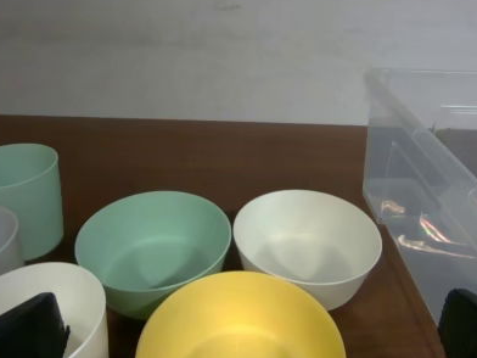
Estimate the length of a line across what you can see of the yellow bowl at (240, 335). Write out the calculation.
True size ≈ 11.7 cm
Edges: (144, 331), (337, 331)
Size in pixels = 337 − 144 = 193 px
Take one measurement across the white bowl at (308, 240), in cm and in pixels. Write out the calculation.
True size ≈ 11.9 cm
Edges: (242, 209), (369, 271)
Size in pixels = √((369 − 242)² + (271 − 209)²) = 141 px
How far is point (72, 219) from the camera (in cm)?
40.1
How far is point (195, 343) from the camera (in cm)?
27.3
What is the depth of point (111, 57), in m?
0.58
